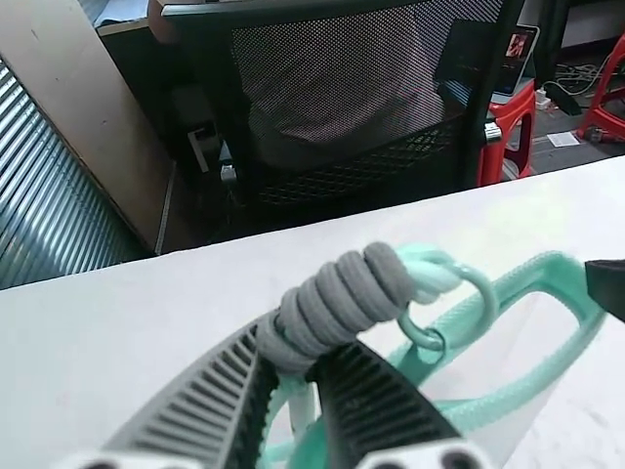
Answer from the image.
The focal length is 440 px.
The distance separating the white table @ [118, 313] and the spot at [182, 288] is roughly 7 cm.
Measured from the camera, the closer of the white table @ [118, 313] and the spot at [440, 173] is the white table @ [118, 313].
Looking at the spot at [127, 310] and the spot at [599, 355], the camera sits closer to the spot at [599, 355].
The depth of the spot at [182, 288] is 50 cm.
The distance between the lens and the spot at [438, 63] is 74 cm.
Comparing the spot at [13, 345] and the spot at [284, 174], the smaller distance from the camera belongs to the spot at [13, 345].
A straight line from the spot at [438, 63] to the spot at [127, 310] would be 61 cm long.
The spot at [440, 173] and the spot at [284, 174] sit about 33 cm from each other.
